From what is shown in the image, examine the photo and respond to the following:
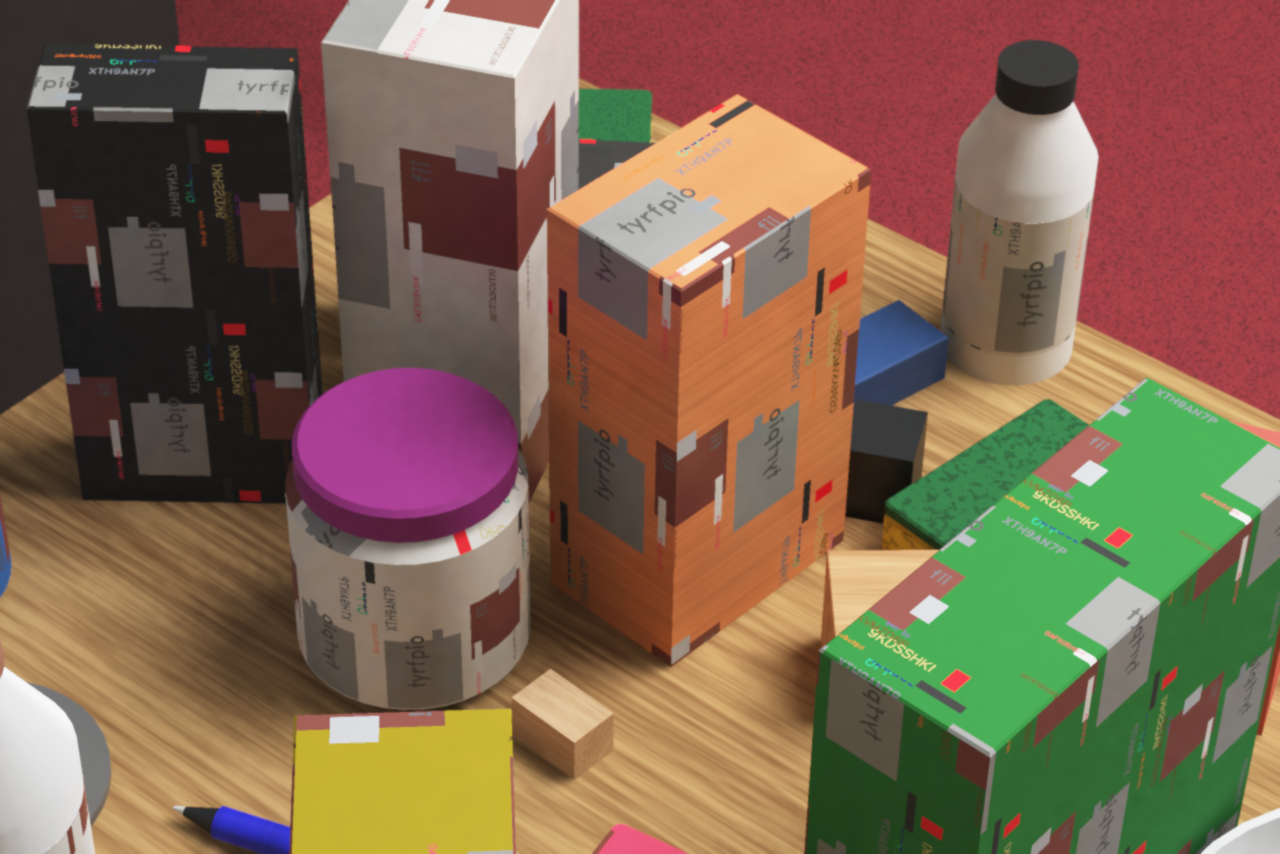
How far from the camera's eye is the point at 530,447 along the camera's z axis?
1.163 metres

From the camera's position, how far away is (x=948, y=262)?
122.4 centimetres

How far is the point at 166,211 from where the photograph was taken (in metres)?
1.086

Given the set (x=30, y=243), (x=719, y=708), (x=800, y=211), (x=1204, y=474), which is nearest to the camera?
(x=1204, y=474)

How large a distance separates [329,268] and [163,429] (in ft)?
0.507

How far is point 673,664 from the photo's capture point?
1115 mm

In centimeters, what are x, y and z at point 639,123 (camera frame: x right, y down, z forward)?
(0.0, -12.6, 130.5)

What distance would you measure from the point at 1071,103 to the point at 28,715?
1.548 ft

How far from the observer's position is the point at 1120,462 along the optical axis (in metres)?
0.907

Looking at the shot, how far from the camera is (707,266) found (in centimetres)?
101.1

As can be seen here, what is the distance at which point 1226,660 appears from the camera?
36.57 inches

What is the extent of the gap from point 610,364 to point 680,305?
5.3 centimetres

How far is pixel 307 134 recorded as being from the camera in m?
2.385

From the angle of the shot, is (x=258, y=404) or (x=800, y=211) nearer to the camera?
(x=800, y=211)

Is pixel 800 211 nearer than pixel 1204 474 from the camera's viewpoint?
No

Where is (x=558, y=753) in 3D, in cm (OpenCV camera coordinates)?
(-2.8, 11.2, 107.4)

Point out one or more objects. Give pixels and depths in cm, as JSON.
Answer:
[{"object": "block", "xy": [882, 456], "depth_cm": 115.2}, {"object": "box", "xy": [452, 189], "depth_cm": 108.0}]

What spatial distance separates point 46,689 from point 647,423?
0.770 ft
